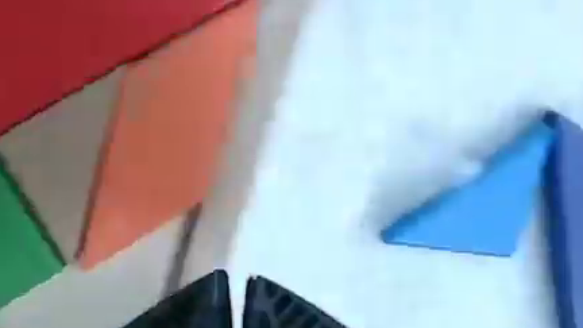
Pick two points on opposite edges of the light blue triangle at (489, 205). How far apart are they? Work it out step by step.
Actual size ≈ 2.0 cm
Opposite edges: (470, 178), (516, 243)
Apparent size = √((516 - 470)² + (243 - 178)²) = 80 px
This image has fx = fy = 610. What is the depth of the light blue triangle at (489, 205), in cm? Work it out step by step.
Distance from the camera = focal length · actual size / apparent size = 610 · 2.0 / 80 = 15.2 cm
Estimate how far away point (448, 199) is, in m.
0.145
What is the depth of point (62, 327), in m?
0.155
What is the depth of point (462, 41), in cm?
14.4
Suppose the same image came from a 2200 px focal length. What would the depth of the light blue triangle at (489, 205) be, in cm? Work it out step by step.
Distance from the camera = focal length · actual size / apparent size = 2200 · 2.0 / 80 = 55.0 cm
